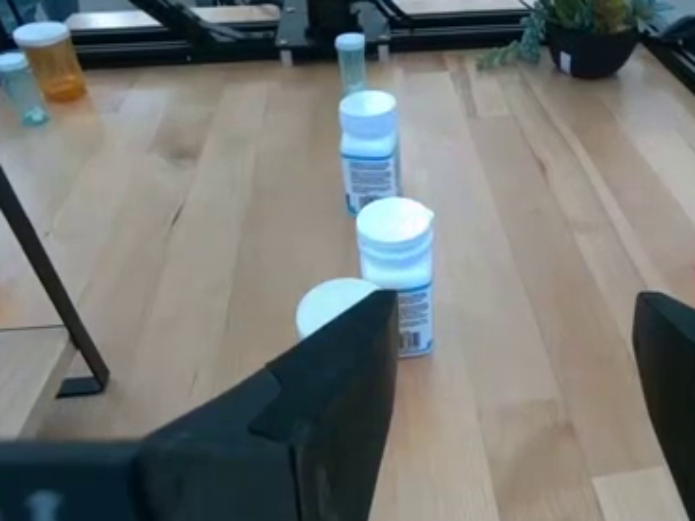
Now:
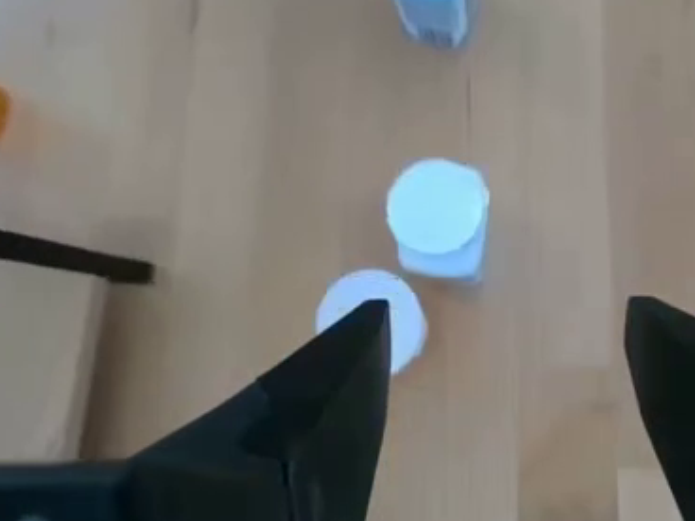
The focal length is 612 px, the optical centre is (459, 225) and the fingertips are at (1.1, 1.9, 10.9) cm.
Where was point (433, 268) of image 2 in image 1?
[397, 272]
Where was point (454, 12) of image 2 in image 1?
[388, 175]
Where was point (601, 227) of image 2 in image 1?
[523, 307]
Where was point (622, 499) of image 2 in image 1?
[602, 502]
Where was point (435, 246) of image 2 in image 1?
[398, 239]
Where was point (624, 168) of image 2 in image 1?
[531, 272]
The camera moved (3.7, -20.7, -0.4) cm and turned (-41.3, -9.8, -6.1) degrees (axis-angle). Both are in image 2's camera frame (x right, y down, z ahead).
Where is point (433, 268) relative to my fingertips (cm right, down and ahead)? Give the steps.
Same point in image 1: (397, 272)
Lens distortion: small
Corrected for the turn = (397, 272) rotated by (41.3, 9.8, 6.1) degrees = (528, -237)
Parallax in y = -237 - 268 = -505 px
Pixels from centre = -237 - 225 = -462 px
Depth = (focal length * move down - pixels from centre * move ahead) / parallax = (612 * (-20.7) - (-462) * (-0.4)) / (-505) = (-12668.4 - 184.8) / (-505) = -12853.2 / (-505) = 25.5 cm
Right of the camera = (x - centre x) * depth / focal length = (433 - 459) * 25.5 / 612 = -1.1 cm
Down from the camera = (y - centre y) * depth / focal length = (268 - 225) * 25.5 / 612 = 1.8 cm
From the fingertips = (right, down, depth) - fingertips = (-1.1, 1.8, 25.5) - (1.1, 1.9, 10.9) = (-2.2, -0.1, 14.6) cm
Between the fingers? no
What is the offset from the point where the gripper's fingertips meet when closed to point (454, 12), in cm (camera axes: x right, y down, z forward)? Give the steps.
Same point in image 1: (388, 175)
Lens distortion: small
Corrected for the turn = (388, 175) rotated by (41.3, 9.8, 6.1) degrees = (530, -412)
Parallax in y = -412 - 12 = -424 px
Pixels from centre = -412 - 225 = -637 px
Depth = (focal length * move down - pixels from centre * move ahead) / parallax = (612 * (-20.7) - (-637) * (-0.4)) / (-424) = (-12668.4 - 254.8) / (-424) = -12923.2 / (-424) = 30.5 cm
Right of the camera = (x - centre x) * depth / focal length = (454 - 459) * 30.5 / 612 = -0.2 cm
Down from the camera = (y - centre y) * depth / focal length = (12 - 225) * 30.5 / 612 = -10.6 cm
From the fingertips = (right, down, depth) - fingertips = (-0.2, -10.6, 30.5) - (1.1, 1.9, 10.9) = (-1.3, -12.5, 19.6) cm
Between the fingers? no
